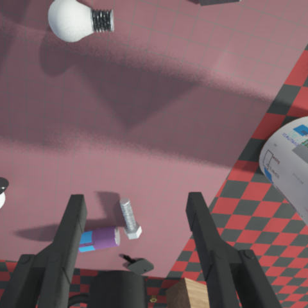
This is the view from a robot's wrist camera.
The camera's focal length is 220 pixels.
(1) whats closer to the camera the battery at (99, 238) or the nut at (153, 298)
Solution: The battery sits closer.
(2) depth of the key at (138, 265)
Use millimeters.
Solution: I'd say 277 millimeters.
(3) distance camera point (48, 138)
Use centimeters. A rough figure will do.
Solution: 17 centimeters or so.
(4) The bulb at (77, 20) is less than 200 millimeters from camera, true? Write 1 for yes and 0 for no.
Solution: 1
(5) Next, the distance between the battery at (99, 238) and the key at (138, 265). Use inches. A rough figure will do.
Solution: approx 3 inches
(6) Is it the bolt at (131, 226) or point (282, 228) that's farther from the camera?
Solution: Farther: point (282, 228)
